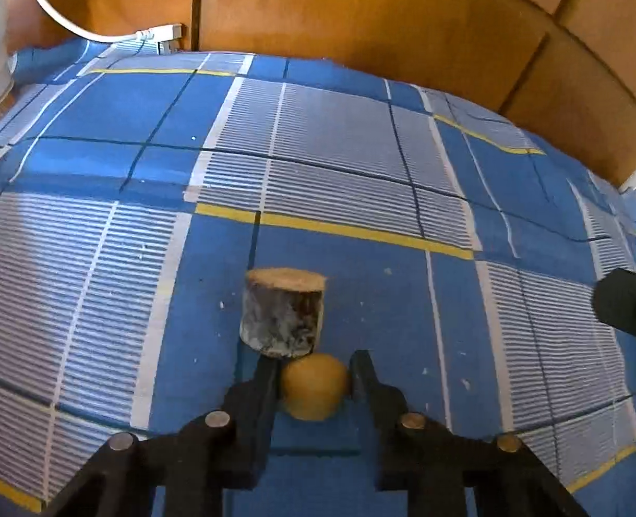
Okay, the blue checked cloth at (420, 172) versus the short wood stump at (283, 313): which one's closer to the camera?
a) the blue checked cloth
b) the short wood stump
b) the short wood stump

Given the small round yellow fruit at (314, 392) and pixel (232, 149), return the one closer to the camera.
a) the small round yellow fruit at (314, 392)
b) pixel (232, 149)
a) the small round yellow fruit at (314, 392)

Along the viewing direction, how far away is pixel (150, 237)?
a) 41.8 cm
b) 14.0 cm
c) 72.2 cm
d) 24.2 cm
b) 14.0 cm

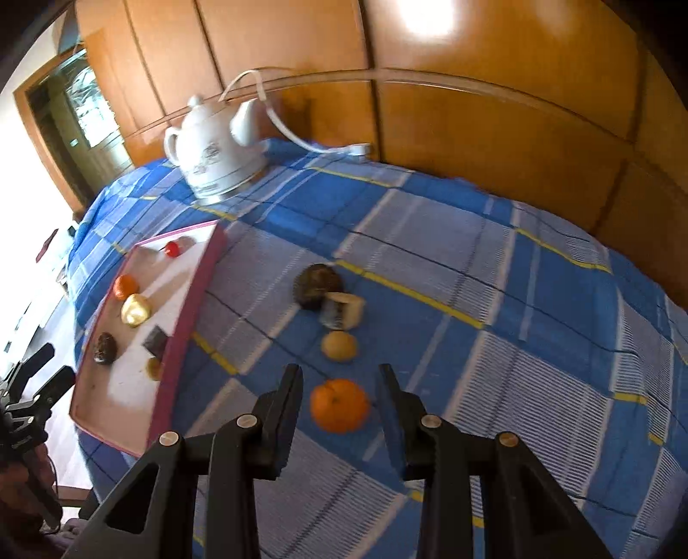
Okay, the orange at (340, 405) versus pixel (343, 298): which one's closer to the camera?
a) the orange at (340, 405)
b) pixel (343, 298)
a) the orange at (340, 405)

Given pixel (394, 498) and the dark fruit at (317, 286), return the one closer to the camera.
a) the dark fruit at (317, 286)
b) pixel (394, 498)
b) pixel (394, 498)

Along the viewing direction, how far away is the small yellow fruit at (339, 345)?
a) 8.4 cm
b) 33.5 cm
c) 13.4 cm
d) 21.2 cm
d) 21.2 cm

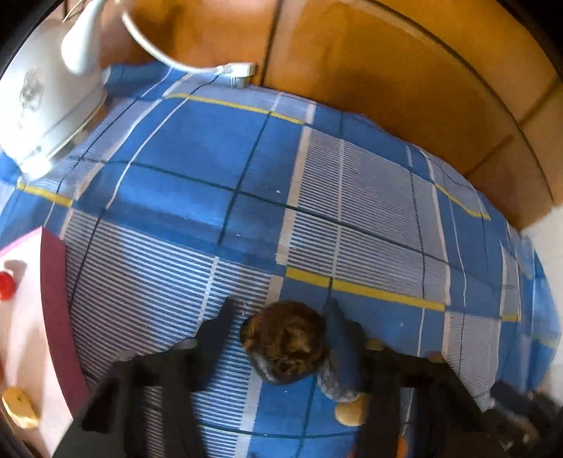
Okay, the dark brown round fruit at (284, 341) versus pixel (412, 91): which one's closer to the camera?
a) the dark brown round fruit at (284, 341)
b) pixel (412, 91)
a) the dark brown round fruit at (284, 341)

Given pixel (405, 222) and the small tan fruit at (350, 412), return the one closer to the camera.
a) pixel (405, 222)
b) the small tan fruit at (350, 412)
b) the small tan fruit at (350, 412)

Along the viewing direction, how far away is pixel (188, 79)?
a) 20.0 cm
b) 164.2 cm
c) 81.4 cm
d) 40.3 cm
a) 20.0 cm

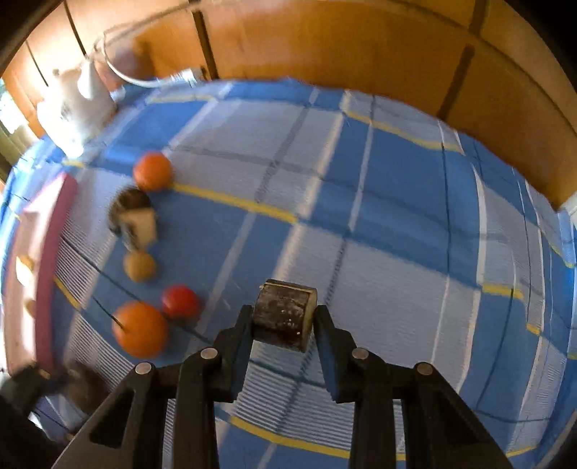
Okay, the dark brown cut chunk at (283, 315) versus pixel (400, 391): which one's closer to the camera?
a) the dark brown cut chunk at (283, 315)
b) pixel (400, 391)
b) pixel (400, 391)

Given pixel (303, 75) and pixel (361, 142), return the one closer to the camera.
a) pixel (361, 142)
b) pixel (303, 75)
a) pixel (361, 142)

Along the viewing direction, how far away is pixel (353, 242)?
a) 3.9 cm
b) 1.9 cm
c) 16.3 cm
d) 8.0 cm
c) 16.3 cm

